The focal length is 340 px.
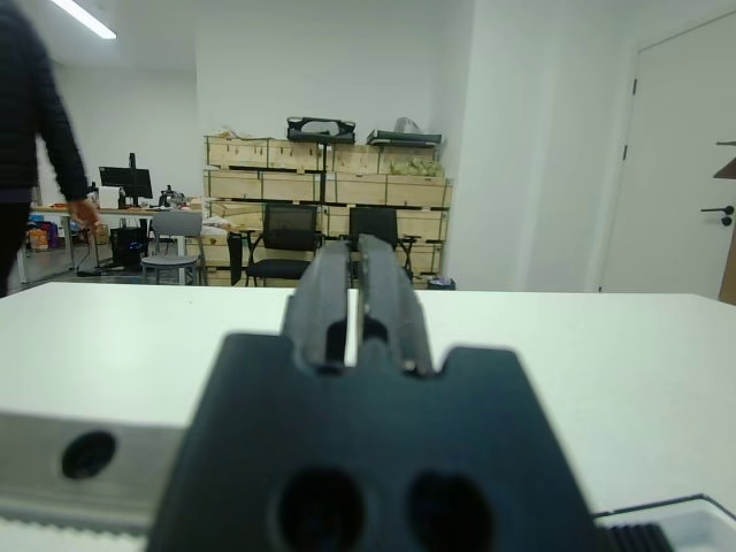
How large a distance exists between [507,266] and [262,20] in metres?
2.89

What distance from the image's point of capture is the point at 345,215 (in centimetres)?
299.7

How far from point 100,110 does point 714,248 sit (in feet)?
19.34

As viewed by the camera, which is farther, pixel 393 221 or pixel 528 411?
pixel 393 221

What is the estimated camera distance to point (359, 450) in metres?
0.05

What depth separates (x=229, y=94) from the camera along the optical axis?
296.5cm

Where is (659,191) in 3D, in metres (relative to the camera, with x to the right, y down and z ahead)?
(1.881, -0.530, 2.031)

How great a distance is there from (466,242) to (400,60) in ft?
5.56

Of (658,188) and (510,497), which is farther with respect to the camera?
(658,188)

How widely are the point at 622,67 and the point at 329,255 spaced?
3.19 m

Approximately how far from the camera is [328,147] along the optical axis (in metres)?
2.93

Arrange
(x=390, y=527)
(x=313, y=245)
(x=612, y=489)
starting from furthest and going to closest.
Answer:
(x=313, y=245), (x=612, y=489), (x=390, y=527)

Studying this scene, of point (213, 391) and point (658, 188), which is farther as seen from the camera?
point (658, 188)

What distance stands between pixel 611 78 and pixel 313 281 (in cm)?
317.6

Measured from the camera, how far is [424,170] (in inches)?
110.23

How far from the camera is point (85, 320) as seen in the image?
0.47 metres

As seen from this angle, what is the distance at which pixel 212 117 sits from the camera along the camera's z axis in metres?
3.00

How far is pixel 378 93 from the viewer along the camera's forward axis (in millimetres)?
2984

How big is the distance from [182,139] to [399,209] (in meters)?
3.07

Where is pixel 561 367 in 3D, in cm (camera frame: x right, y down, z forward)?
(24.6, 10.4, 39.5)

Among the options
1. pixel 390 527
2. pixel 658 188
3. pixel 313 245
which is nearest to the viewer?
pixel 390 527

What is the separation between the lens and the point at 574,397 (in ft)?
1.10

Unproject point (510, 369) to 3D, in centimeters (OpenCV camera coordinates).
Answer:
(2.8, 1.6, 6.1)
